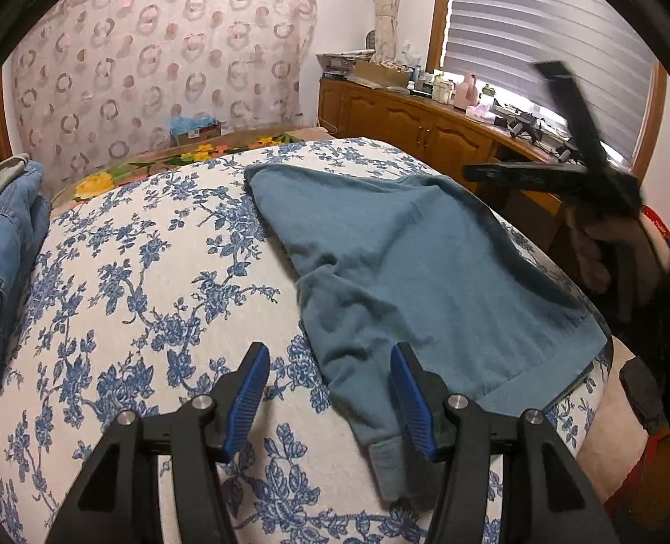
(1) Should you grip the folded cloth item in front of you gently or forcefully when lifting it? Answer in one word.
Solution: Gently
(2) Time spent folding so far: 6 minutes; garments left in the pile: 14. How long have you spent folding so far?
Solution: 6 minutes
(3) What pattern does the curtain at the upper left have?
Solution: It has a pattern of rings and dots.
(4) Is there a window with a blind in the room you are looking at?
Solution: Yes, there is a window with a striped blind at the upper right.
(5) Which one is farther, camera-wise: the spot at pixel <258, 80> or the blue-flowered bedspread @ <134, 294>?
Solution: The spot at pixel <258, 80>.
